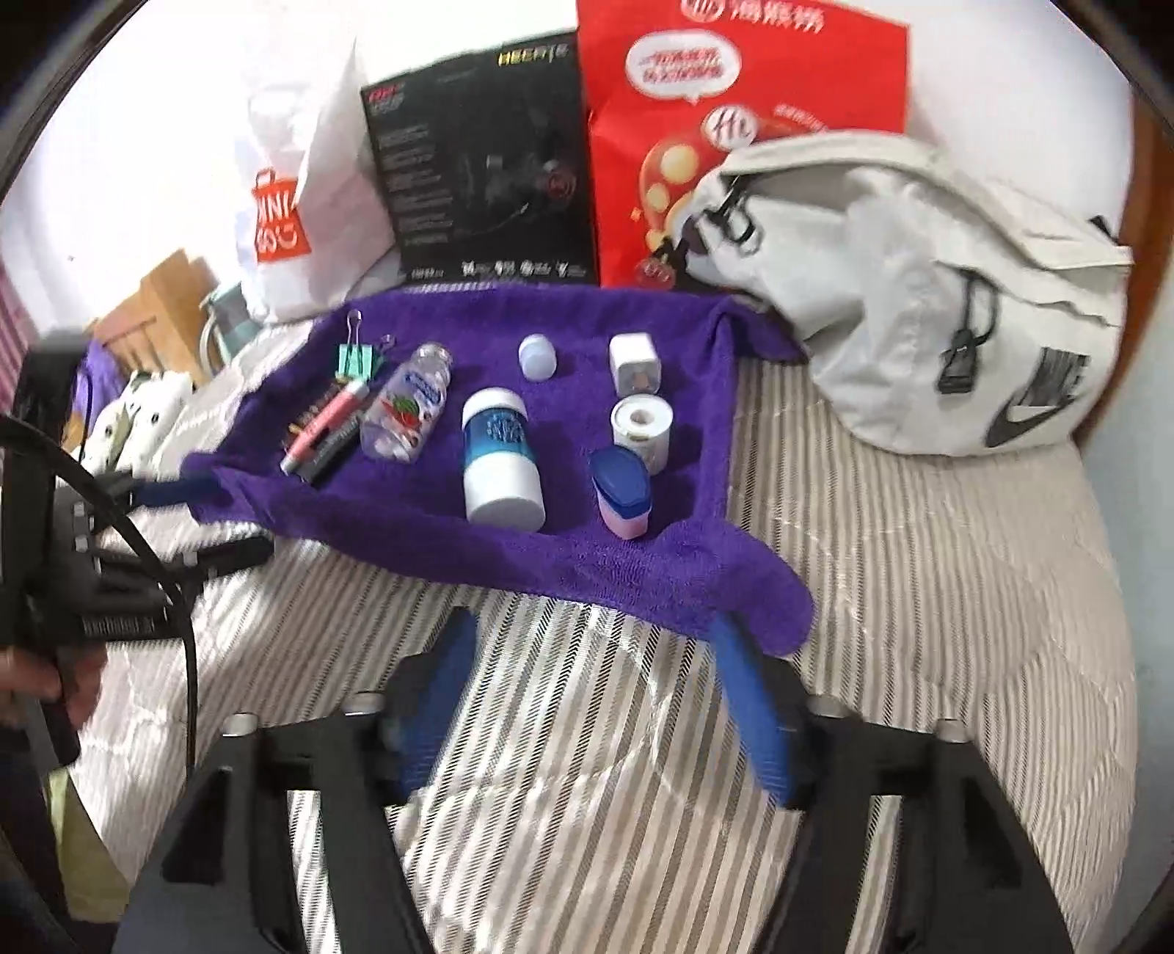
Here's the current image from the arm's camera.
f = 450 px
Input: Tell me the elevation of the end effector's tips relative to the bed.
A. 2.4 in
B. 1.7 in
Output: A.
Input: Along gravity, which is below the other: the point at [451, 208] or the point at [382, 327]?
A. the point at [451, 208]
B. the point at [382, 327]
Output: B.
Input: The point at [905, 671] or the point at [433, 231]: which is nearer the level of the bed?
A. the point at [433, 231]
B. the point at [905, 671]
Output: B.
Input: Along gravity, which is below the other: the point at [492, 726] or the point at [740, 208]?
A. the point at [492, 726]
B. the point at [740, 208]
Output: A.
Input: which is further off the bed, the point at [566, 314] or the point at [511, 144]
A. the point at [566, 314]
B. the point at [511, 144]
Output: B.
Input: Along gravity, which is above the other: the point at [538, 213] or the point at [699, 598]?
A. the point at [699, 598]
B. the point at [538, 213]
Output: B.
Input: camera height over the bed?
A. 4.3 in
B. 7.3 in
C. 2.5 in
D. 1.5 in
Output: B.
